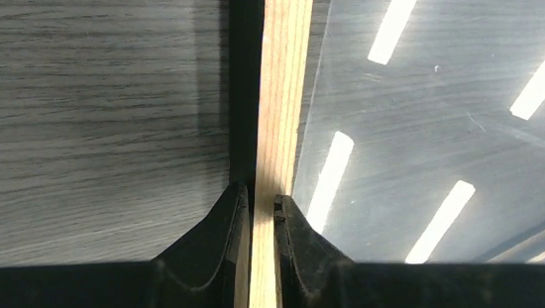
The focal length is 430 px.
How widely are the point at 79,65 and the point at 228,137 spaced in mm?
55

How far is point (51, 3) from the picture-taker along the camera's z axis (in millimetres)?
100

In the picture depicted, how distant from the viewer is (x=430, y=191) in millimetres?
245

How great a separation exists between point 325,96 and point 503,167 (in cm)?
17.6

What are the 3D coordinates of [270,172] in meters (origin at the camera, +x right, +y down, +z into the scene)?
(-0.001, 0.006, 0.146)

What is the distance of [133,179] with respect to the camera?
14.1 cm

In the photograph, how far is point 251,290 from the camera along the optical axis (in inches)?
6.90

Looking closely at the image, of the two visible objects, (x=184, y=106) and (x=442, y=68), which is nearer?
(x=184, y=106)

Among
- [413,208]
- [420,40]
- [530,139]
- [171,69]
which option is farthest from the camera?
[530,139]

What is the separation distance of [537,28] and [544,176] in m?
0.16

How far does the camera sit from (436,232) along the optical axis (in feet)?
0.92

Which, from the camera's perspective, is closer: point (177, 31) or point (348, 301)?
point (348, 301)

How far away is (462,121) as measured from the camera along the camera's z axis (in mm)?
219

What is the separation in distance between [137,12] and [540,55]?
8.18 inches

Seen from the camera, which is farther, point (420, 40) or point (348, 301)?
point (420, 40)

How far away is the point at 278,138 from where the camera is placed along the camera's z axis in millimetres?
142

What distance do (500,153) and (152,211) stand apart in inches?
8.44

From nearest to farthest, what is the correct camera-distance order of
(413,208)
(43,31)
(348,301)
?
(348,301)
(43,31)
(413,208)

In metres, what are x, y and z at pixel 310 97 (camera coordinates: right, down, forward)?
(0.014, -0.021, 0.158)

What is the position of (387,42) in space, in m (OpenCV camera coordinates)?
(0.044, -0.042, 0.161)

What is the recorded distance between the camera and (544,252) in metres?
0.44

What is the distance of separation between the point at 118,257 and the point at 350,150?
0.340 ft

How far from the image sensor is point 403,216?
247 mm
